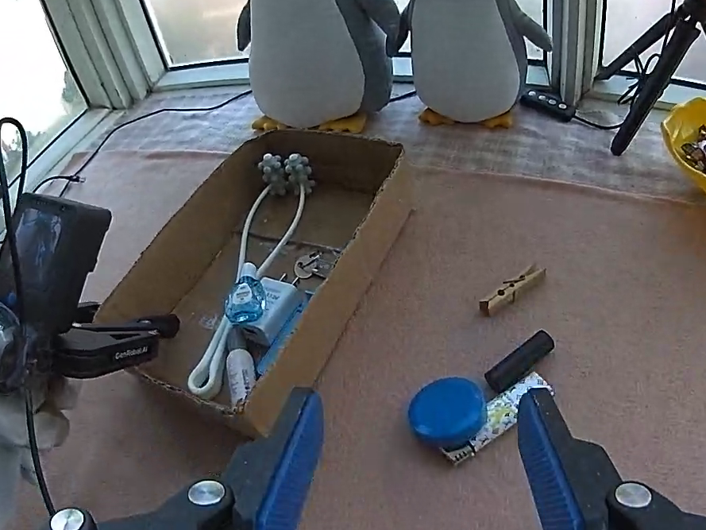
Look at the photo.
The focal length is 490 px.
The estimated width of the blue disc is 4.8 cm.
The cardboard box sits 43.7 cm from the camera.
Weighing the tripod near [678, 27] against the blue disc for camera distance, the nearer is the blue disc.
